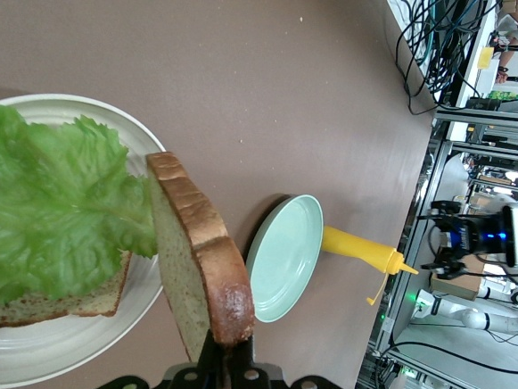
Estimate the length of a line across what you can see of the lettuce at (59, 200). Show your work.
True size: about 10.4 cm
Edges: (59, 126), (59, 297)
Apparent size = 297 - 126 = 171 px
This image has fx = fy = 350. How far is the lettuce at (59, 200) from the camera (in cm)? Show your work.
Distance = focal length * true size / apparent size = 350 * 10.4 / 171 = 21.3 cm
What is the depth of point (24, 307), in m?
0.221
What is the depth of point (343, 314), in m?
0.971
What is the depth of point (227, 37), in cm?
33.5
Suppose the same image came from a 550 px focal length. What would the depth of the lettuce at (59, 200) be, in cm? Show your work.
Distance = focal length * true size / apparent size = 550 * 10.4 / 171 = 33.5 cm
